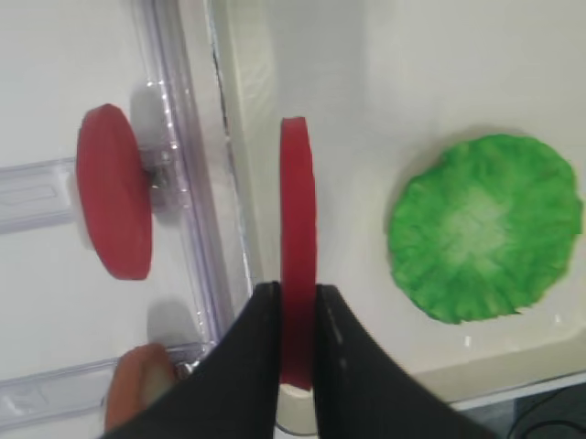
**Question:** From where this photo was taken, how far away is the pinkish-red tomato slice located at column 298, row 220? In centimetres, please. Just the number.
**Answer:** 10.7

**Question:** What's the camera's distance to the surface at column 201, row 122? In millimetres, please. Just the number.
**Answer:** 239

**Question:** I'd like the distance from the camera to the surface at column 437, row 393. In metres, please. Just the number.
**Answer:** 0.310

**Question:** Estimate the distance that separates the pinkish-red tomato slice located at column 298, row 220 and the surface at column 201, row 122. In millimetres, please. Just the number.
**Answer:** 149

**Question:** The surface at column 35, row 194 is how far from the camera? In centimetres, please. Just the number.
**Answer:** 24.0

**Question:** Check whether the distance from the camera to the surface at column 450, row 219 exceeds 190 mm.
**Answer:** yes

